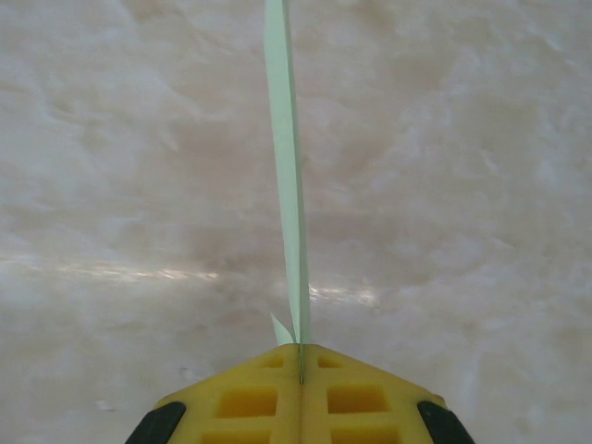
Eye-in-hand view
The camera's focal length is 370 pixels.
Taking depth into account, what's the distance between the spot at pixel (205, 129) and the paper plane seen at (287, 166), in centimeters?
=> Roughly 5.9 cm
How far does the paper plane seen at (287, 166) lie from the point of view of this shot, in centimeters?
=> Roughly 24.8 cm
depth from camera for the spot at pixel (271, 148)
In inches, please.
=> Roughly 9.7 in
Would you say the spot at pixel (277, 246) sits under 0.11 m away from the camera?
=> No
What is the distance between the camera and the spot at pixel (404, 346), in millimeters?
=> Roughly 248 mm
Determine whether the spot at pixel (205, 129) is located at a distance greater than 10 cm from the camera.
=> Yes
